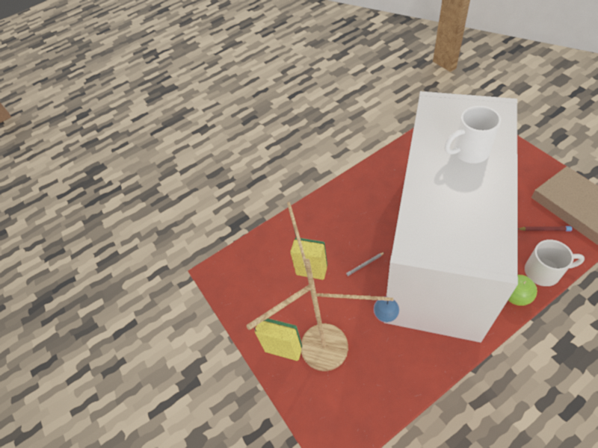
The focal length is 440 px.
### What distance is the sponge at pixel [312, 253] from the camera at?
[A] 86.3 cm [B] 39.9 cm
[A] 86.3 cm

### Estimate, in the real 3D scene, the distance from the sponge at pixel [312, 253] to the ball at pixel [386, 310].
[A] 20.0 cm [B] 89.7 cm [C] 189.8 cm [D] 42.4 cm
[A] 20.0 cm

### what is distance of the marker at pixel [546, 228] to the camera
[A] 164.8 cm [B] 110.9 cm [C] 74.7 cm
[B] 110.9 cm

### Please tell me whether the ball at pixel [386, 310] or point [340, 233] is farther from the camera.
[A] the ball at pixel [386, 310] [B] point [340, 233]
[B] point [340, 233]

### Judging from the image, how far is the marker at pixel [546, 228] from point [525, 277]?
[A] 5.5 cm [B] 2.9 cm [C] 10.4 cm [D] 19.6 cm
[D] 19.6 cm

